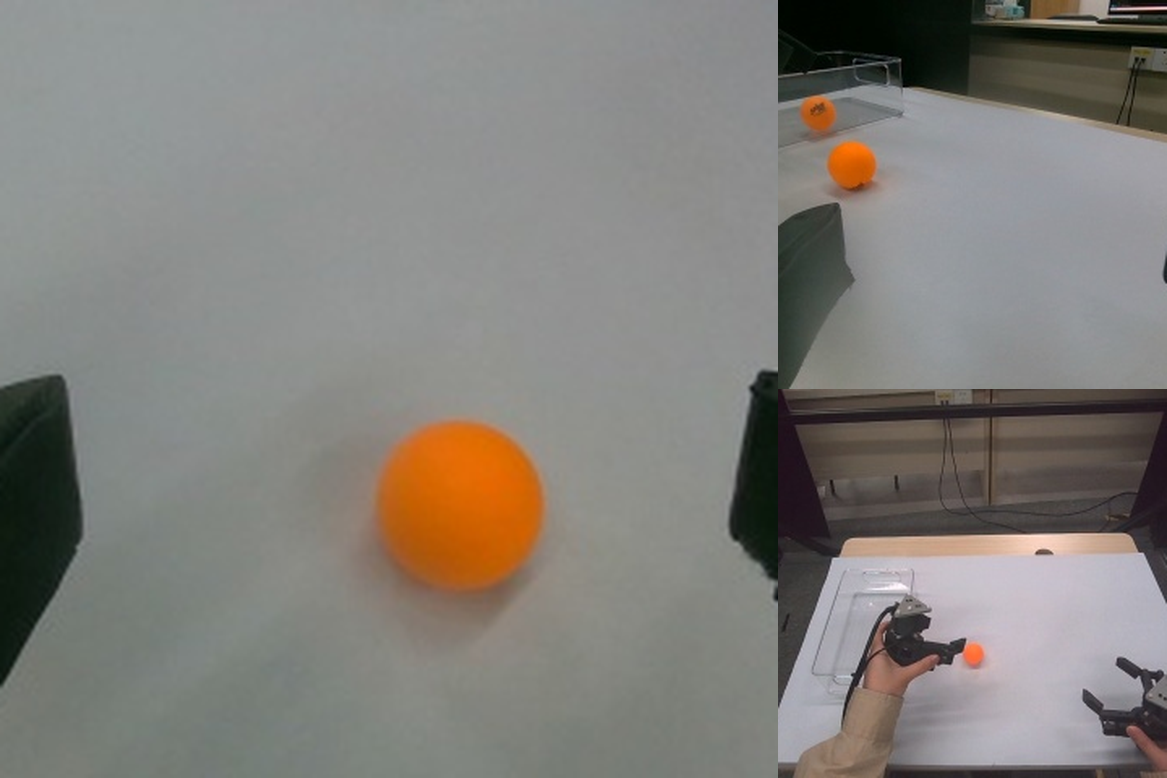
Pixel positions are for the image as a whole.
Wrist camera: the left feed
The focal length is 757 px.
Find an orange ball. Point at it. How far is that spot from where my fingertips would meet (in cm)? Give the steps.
Where the fingertips would meet: at (394, 411), depth ≈ 11.4 cm
Orange ball: at (459, 505), depth ≈ 16.7 cm
Ahead = object depth - fingertip depth = 16.7 - 11.4 = 5.3 cm
Right of the fingertips ≈ 1.9 cm
Down from the fingertips ≈ 2.4 cm
Distance = √(ahead² + right² + down²) = √(5.3² + 1.9² + 2.4²) = 6.1 cm
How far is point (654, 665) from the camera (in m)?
0.189
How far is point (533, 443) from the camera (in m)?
0.222
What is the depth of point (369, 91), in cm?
30.7
